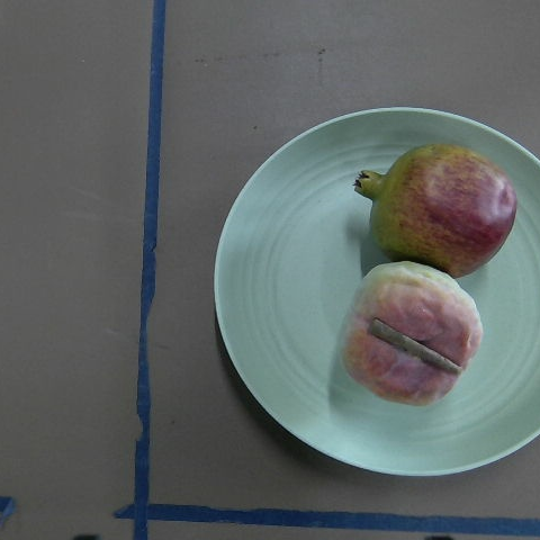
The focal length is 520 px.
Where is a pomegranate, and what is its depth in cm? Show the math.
Position in the image: (440, 208)
Edge pixels: (415, 148), (469, 272)
Apparent size = √((469 − 415)² + (272 − 148)²) = 135 px
Actual size ≈ 7.8 cm
Depth = focal length × actual size / apparent size = 520 × 7.8 / 135 = 30.0 cm
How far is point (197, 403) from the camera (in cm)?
35.3
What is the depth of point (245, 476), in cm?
33.9
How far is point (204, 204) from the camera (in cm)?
38.0
